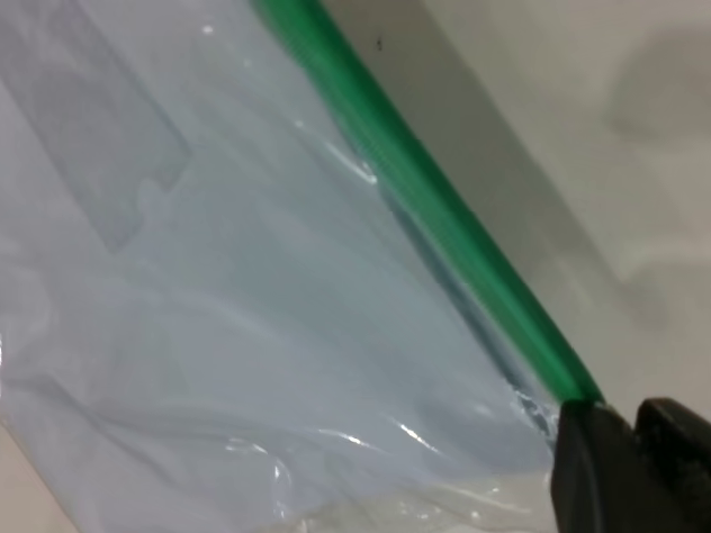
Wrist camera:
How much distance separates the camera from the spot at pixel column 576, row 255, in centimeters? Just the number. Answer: 19.7
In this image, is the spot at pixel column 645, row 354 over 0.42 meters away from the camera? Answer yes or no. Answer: No
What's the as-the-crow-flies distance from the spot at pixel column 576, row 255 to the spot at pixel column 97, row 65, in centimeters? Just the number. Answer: 16.2
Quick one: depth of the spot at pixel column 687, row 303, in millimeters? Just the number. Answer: 192
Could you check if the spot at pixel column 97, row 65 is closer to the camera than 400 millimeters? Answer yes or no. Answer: Yes
